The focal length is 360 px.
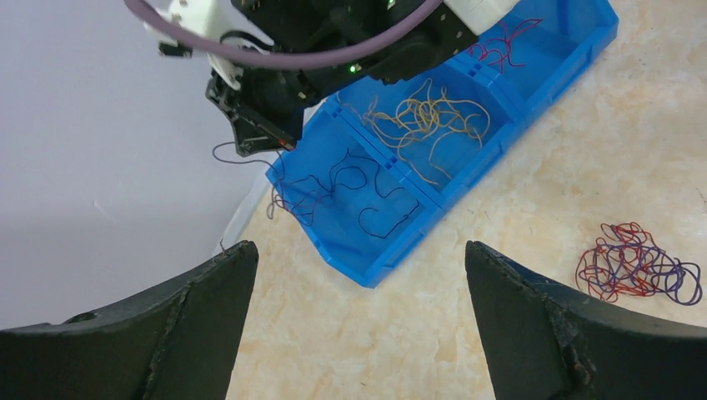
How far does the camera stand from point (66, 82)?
18.56 inches

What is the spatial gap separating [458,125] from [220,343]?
0.501 m

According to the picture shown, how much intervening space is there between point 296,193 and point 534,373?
1.695 ft

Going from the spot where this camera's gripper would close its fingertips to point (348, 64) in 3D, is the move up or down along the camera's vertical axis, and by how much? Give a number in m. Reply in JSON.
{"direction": "up", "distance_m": 0.128}

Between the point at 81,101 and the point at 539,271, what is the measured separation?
64.8 centimetres

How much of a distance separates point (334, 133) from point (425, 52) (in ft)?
1.115

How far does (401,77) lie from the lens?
0.285 m

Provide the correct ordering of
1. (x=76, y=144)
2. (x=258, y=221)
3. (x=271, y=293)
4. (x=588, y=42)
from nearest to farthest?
(x=588, y=42), (x=76, y=144), (x=271, y=293), (x=258, y=221)

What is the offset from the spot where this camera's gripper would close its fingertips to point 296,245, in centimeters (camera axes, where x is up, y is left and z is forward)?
(-6.3, 11.5, 50.7)

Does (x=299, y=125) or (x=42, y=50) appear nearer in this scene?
(x=299, y=125)

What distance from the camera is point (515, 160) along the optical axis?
0.493 m

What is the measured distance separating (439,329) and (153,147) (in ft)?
1.727

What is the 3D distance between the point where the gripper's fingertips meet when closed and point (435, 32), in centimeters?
18.3

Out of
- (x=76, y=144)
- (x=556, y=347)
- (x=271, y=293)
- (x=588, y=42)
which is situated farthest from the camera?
(x=271, y=293)

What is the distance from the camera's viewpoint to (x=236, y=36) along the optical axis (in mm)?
297

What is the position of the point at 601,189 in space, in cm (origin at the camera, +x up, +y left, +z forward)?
(1.3, -29.2, 43.0)

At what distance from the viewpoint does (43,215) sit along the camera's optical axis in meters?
0.518

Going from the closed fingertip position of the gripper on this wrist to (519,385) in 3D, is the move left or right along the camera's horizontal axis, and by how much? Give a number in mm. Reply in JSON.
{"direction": "right", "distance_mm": 43}

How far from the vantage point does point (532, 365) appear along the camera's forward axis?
0.089 metres

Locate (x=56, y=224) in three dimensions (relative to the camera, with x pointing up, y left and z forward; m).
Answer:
(-0.037, 0.455, 0.534)

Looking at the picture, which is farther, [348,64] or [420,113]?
[420,113]

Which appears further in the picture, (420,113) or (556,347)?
(420,113)

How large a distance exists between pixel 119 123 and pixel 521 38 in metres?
0.617

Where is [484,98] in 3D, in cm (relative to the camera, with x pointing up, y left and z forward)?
(12.9, -16.0, 45.8)

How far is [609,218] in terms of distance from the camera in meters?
0.417

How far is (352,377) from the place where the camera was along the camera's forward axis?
52.7 cm

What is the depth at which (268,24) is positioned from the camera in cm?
24.9
